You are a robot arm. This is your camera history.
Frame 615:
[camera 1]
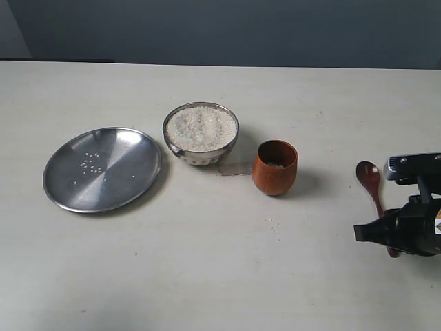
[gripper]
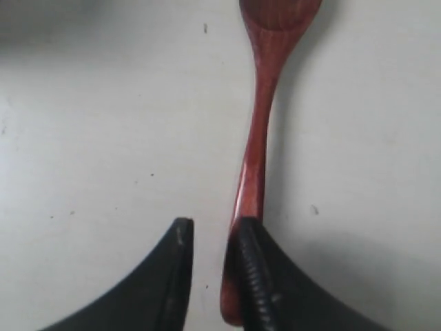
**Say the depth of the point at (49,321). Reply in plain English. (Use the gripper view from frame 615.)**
About 5.7 inches.

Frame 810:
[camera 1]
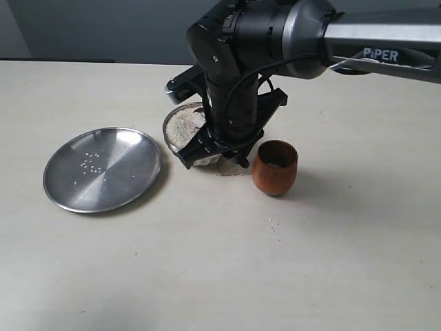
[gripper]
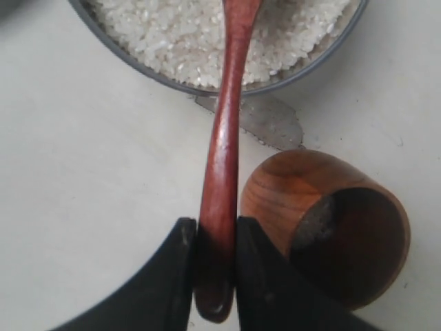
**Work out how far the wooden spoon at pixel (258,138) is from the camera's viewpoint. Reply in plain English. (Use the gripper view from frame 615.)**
It's about 5.8 inches away.

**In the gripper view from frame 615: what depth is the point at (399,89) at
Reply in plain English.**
The point at (399,89) sits about 6.5 inches away.

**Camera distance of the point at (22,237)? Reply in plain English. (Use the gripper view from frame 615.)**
It's roughly 6.0 inches from the lens.

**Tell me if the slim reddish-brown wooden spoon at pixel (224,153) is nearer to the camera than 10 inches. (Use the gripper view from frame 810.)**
yep

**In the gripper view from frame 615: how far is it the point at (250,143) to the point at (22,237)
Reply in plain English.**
Straight line: 4.3 inches.

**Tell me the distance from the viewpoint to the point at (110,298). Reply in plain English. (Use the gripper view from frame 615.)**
2.7 inches from the camera.

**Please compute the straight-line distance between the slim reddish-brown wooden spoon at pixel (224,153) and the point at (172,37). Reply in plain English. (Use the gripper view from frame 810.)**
Straight line: 2.5 inches.

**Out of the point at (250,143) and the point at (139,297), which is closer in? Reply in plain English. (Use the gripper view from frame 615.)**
Should be the point at (139,297).

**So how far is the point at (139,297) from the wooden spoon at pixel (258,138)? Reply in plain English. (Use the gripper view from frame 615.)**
Somewhere around 3.6 inches.

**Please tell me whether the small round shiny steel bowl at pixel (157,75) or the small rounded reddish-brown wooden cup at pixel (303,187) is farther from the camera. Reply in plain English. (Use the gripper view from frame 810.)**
That would be the small rounded reddish-brown wooden cup.

